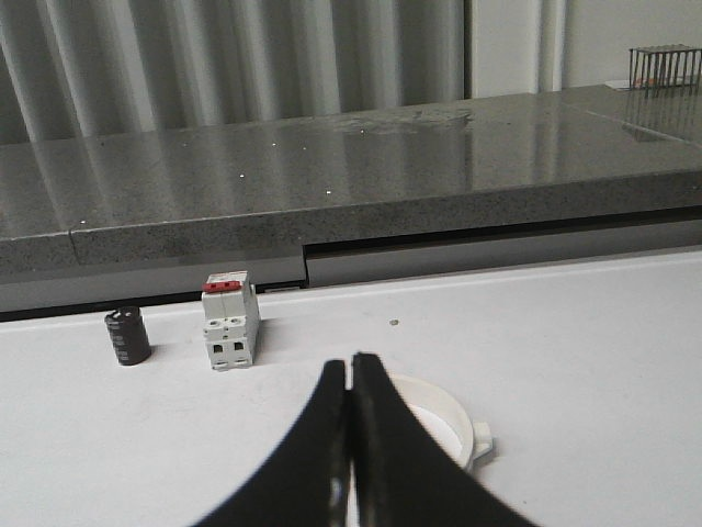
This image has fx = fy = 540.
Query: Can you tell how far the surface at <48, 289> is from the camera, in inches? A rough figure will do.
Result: About 23 in.
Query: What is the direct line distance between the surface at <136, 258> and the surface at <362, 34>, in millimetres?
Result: About 703 mm.
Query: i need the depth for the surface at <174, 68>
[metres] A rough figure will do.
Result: About 1.07 m.
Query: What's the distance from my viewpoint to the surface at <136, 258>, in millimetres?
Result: About 567 mm.
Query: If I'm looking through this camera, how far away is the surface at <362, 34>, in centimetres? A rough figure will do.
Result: About 106 cm.
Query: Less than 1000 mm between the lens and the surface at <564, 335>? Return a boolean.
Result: True
